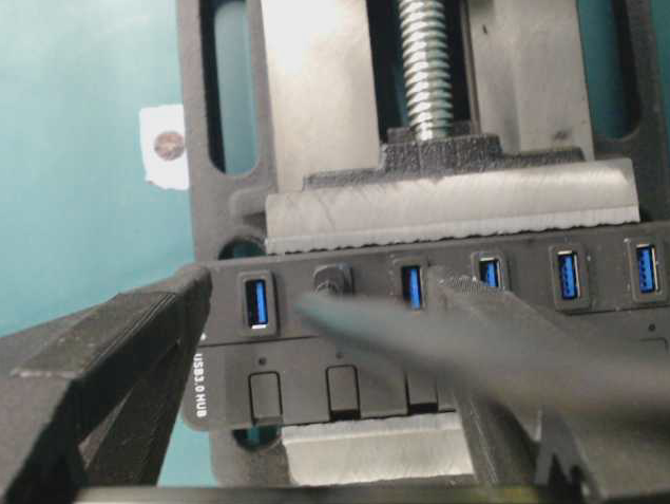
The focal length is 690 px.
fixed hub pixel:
[316, 353]
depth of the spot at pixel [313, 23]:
21.5 cm
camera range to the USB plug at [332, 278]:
18.2 cm
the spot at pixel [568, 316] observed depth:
18.3 cm
